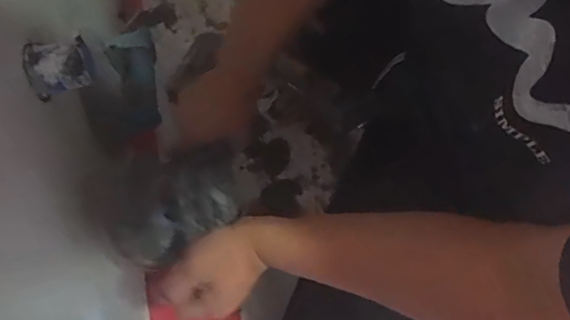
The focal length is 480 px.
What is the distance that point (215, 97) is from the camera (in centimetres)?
58.2

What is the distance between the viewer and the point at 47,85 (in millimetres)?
524

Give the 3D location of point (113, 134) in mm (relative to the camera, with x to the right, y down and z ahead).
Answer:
(-277, -41, 778)

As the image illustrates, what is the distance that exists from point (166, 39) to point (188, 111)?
0.424m

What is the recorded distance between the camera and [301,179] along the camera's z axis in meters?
0.848

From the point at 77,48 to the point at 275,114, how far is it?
446 millimetres

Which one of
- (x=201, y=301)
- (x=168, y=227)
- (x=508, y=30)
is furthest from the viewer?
(x=168, y=227)

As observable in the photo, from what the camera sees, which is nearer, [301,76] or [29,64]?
[29,64]

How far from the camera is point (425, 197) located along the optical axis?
44.0 centimetres

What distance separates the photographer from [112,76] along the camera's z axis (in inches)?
30.31

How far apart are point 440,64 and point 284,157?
20.55 inches

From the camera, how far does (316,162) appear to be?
858mm

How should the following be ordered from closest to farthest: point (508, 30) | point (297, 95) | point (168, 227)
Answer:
point (508, 30)
point (168, 227)
point (297, 95)

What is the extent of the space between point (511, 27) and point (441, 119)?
131mm

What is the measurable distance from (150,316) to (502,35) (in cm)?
63.5

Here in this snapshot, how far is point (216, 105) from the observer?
0.586 metres

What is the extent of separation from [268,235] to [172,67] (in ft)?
1.978

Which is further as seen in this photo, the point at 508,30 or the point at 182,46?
the point at 182,46

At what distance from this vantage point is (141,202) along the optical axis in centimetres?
57.6

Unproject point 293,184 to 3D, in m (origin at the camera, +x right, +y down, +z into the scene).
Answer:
(0.015, 0.043, 0.846)

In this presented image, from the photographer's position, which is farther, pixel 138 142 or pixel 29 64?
pixel 138 142

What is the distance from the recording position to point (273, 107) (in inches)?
35.94

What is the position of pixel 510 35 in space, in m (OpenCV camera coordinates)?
(0.136, -0.075, 0.290)
